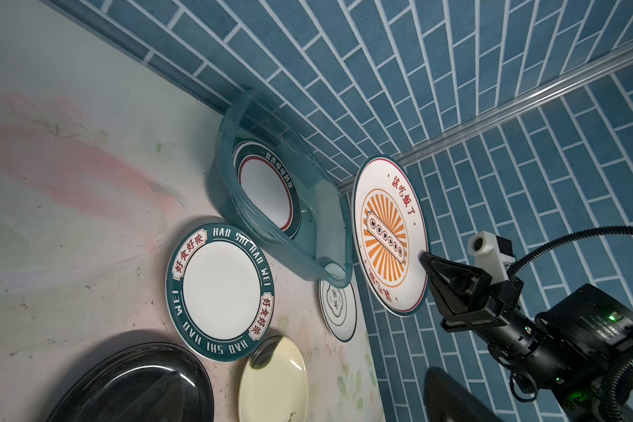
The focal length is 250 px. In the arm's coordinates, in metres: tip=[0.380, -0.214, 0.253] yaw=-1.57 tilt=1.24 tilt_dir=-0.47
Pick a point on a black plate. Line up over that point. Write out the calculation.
Black plate: pixel (132, 393)
Spot straight below the gripper: (85, 390)
Gap right in the image ≈ 0.039 m
Gap up in the image ≈ -0.002 m
Image right, in the arm's axes = (cos(yaw), sin(yaw)) = (cos(-1.57), sin(-1.57)) = (0.001, -1.000)
Image up, in the arm's axes = (-sin(yaw), cos(yaw)) = (1.000, 0.001)
Move = gap right × image right + gap up × image up = 0.039 × (0.001, -1.000) + (-0.002) × (1.000, 0.001) = (-0.002, -0.039) m
Goal = tip + move = (0.380, -0.214) + (-0.002, -0.039) = (0.378, -0.253) m
Length of the move = √((-0.002)² + (-0.039)²) = 0.039 m
Lined up before moving (within 0.02 m)? 0.039 ≥ 0.02, so no
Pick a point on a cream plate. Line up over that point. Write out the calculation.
Cream plate: pixel (272, 389)
Spot straight below the gripper: (85, 390)
Gap right in the image ≈ 0.246 m
Gap up in the image ≈ 0.003 m
Image right, in the arm's axes = (cos(yaw), sin(yaw)) = (cos(-1.57), sin(-1.57)) = (0.001, -1.000)
Image up, in the arm's axes = (-sin(yaw), cos(yaw)) = (1.000, 0.001)
Move = gap right × image right + gap up × image up = 0.246 × (0.001, -1.000) + 0.003 × (1.000, 0.001) = (0.003, -0.246) m
Goal = tip + move = (0.380, -0.214) + (0.003, -0.246) = (0.383, -0.460) m
Length of the move = √(0.003² + (-0.246)²) = 0.246 m
Lined up before moving (within 0.02 m)? 0.246 ≥ 0.02, so no
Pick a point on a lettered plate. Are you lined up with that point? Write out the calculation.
Lettered plate: pixel (221, 288)
Spot straight below the gripper: (85, 390)
Gap right in the image ≈ 0.125 m
Gap up in the image ≈ 0.121 m
Image right, in the arm's axes = (cos(yaw), sin(yaw)) = (cos(-1.57), sin(-1.57)) = (0.001, -1.000)
Image up, in the arm's axes = (-sin(yaw), cos(yaw)) = (1.000, 0.001)
Move = gap right × image right + gap up × image up = 0.125 × (0.001, -1.000) + 0.121 × (1.000, 0.001) = (0.121, -0.125) m
Goal = tip + move = (0.380, -0.214) + (0.121, -0.125) = (0.501, -0.339) m
Length of the move = √(0.121² + (-0.125)²) = 0.174 m
Lined up (within 0.02 m)? 0.174 ≥ 0.02, so no
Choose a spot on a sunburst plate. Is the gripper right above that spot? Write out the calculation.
Sunburst plate: pixel (388, 232)
Spot straight below the gripper: (85, 390)
Gap right in the image ≈ 0.187 m
Gap up in the image ≈ 0.155 m
Image right, in the arm's axes = (cos(yaw), sin(yaw)) = (cos(-1.57), sin(-1.57)) = (0.001, -1.000)
Image up, in the arm's axes = (-sin(yaw), cos(yaw)) = (1.000, 0.001)
Move = gap right × image right + gap up × image up = 0.187 × (0.001, -1.000) + 0.155 × (1.000, 0.001) = (0.155, -0.187) m
Goal = tip + move = (0.380, -0.214) + (0.155, -0.187) = (0.535, -0.401) m
Length of the move = √(0.155² + (-0.187)²) = 0.243 m
Lined up (within 0.02 m)? 0.243 ≥ 0.02, so no
